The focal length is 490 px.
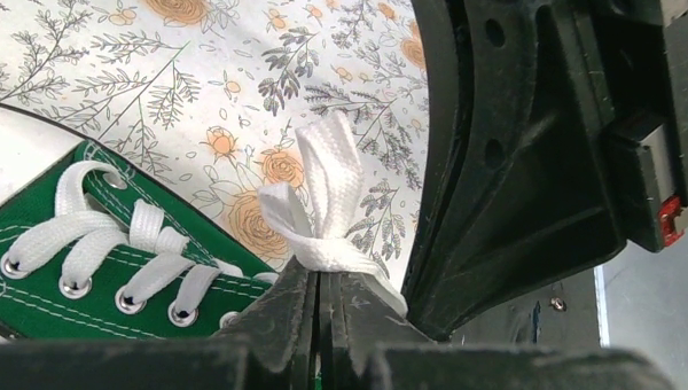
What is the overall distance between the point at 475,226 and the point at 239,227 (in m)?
0.14

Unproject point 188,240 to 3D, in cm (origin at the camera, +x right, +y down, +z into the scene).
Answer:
(-5.9, 1.7, 18.7)

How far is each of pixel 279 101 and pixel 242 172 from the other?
0.230ft

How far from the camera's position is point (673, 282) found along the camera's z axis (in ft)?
1.47

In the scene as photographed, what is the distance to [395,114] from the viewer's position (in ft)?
1.25

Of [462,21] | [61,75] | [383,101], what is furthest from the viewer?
[383,101]

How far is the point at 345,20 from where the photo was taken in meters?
0.42

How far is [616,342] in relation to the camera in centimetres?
35.7

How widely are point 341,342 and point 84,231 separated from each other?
0.12 m

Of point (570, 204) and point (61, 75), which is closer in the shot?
point (570, 204)

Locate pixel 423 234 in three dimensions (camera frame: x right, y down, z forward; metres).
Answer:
(0.027, 0.013, 0.167)

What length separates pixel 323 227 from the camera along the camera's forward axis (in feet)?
0.37

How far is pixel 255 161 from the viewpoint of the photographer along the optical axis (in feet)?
0.93

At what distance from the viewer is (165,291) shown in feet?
0.52

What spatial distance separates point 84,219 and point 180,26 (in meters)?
0.19

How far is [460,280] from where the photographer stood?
0.542 feet

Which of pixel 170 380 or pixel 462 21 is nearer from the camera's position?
pixel 170 380

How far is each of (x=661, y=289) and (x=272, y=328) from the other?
45.8 cm

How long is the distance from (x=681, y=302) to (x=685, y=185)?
36.9 centimetres

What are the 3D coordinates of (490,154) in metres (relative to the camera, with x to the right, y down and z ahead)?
(0.041, -0.012, 0.141)

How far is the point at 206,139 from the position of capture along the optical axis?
0.27 meters

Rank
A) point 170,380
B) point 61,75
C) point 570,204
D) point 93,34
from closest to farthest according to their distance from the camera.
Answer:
point 170,380 < point 570,204 < point 61,75 < point 93,34

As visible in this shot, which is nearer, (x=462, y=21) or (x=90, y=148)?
(x=462, y=21)
